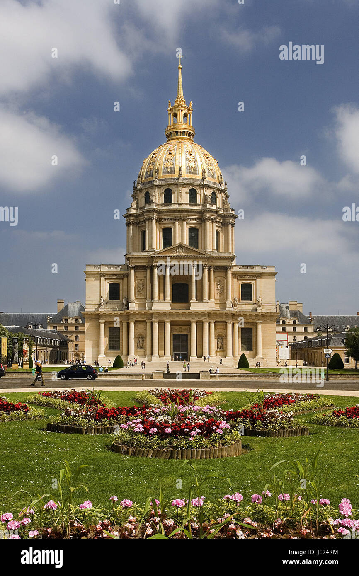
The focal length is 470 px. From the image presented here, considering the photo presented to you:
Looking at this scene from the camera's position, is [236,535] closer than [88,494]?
Yes

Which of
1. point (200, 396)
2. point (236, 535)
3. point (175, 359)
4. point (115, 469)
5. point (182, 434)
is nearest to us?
point (236, 535)

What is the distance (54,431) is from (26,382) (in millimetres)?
22507

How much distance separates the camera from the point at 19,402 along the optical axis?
1895 cm

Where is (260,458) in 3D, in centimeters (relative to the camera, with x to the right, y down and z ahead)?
(207, 434, 1198)

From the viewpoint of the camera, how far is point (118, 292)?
255 feet

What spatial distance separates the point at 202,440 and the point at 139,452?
1.69m

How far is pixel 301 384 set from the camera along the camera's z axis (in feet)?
118

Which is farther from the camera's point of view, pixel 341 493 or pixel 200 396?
pixel 200 396

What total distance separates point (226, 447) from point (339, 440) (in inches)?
166

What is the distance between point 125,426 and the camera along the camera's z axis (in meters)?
13.8

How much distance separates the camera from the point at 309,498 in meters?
7.97

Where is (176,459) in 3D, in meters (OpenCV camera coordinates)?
(-0.07, 4.31, 11.81)

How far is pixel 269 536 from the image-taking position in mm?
6219

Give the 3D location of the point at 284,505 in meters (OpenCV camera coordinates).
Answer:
(1.57, 3.25, 7.02)

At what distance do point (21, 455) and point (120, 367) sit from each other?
52.9m

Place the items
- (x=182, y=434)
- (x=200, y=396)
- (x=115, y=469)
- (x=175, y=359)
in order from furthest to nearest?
(x=175, y=359) → (x=200, y=396) → (x=182, y=434) → (x=115, y=469)

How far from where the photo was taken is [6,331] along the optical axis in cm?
7150

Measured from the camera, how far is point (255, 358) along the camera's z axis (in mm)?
74312

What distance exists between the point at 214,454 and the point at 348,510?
5.66 m

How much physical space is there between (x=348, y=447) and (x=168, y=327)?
58.8 m

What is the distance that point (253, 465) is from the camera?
1112 centimetres
